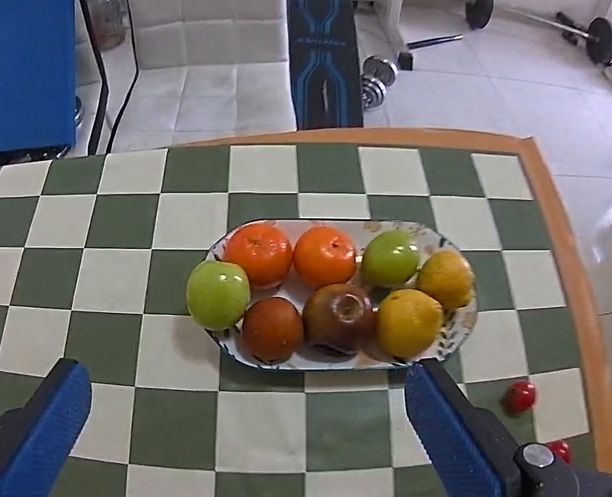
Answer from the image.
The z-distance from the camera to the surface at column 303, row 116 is 1456 mm.
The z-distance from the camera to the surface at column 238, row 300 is 374 mm.
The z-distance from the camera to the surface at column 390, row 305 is 387 mm.
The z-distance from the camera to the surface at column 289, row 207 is 505 mm.
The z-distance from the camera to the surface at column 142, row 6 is 922 mm.
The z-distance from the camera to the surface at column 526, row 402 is 391 mm.
